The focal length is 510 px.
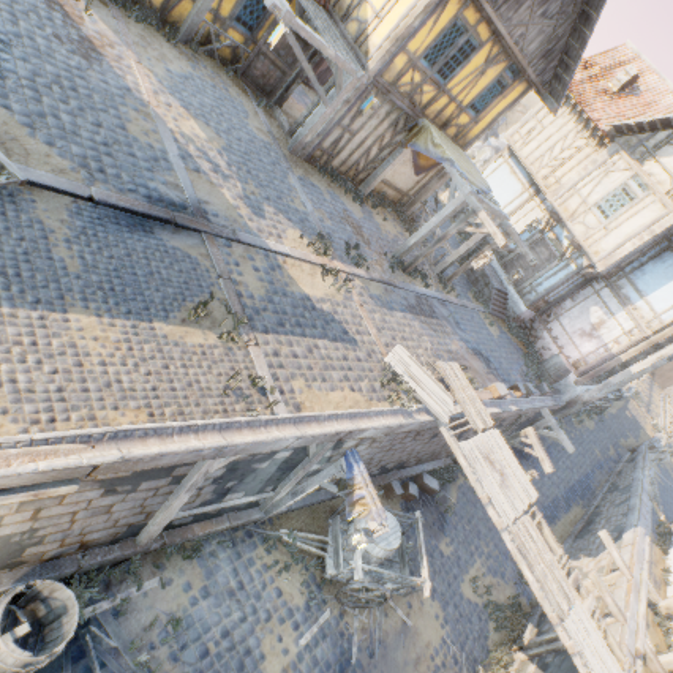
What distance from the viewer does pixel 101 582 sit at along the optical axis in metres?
7.87

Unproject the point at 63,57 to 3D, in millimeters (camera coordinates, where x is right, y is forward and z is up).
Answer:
(-4984, 9721, 5060)

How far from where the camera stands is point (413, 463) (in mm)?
15083

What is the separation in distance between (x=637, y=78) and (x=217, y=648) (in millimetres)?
25357

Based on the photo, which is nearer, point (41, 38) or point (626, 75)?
point (41, 38)

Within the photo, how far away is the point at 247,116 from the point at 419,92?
16.3ft

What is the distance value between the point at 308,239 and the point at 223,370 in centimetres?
566

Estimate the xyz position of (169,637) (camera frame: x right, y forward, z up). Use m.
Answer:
(-2.69, 7.90, -4.88)

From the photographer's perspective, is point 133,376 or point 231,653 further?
point 231,653

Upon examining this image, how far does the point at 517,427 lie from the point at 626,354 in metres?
4.94

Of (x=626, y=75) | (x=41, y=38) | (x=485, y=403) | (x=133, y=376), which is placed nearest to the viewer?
(x=133, y=376)

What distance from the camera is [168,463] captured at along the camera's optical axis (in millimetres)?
6459

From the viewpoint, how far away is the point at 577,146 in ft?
71.3

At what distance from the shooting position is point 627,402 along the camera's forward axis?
32785 millimetres

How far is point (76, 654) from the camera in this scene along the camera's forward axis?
7.07 metres

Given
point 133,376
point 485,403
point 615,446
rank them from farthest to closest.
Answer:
point 615,446
point 485,403
point 133,376

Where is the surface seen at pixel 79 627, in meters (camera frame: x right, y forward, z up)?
(-3.80, 7.30, -4.34)

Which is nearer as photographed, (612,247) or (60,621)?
(60,621)

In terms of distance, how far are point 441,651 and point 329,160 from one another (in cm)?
1404

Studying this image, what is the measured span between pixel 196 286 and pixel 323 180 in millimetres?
8256

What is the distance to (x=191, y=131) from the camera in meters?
11.5

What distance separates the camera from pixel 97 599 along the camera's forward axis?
7.66 metres

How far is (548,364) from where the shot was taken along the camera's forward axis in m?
19.9
